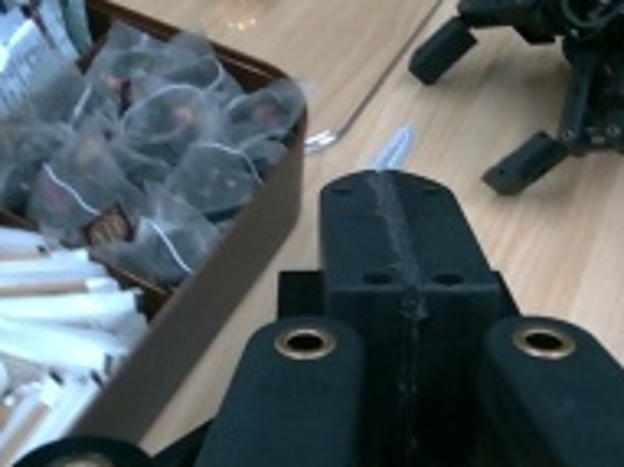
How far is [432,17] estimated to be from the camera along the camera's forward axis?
0.472 m

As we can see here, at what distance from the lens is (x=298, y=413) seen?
6.7cm

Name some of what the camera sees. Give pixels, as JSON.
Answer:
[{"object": "thin white stick packet", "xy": [390, 148]}]

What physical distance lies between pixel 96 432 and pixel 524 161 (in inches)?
9.24

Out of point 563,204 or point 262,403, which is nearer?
point 262,403

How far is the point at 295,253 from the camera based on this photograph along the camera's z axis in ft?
1.149

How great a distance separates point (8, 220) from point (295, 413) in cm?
25.6

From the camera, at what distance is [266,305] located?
331mm

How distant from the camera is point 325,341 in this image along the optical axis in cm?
8.0

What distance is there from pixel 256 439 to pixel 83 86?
0.297 metres

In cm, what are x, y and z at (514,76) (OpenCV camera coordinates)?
(12.6, -9.8, 44.1)

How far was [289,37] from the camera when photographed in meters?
0.454

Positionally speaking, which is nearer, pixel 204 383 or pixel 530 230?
pixel 204 383

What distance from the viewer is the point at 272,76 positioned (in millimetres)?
340

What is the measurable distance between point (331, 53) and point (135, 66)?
0.146m

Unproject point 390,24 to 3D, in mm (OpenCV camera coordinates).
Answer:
(52, -137, 467)

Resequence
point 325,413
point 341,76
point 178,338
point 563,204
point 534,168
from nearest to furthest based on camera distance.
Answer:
point 325,413, point 178,338, point 534,168, point 563,204, point 341,76

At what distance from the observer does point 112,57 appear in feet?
1.122
